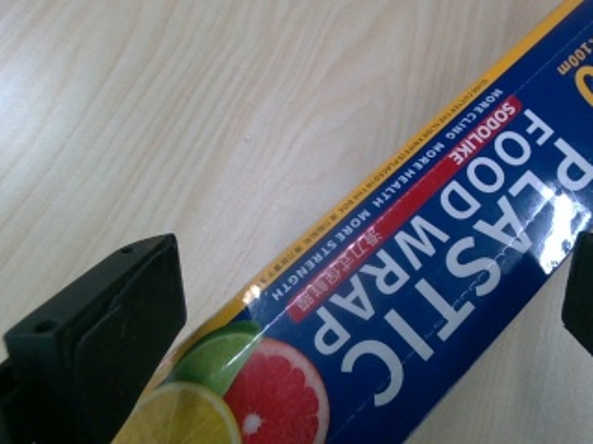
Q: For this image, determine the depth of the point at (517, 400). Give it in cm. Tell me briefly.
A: Close to 13.0 centimetres.
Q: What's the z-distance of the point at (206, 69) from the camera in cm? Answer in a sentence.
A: It's 19.0 centimetres away.
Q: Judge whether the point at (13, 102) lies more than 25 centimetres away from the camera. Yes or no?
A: no
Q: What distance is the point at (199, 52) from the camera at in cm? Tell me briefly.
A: Maybe 19.4 centimetres.
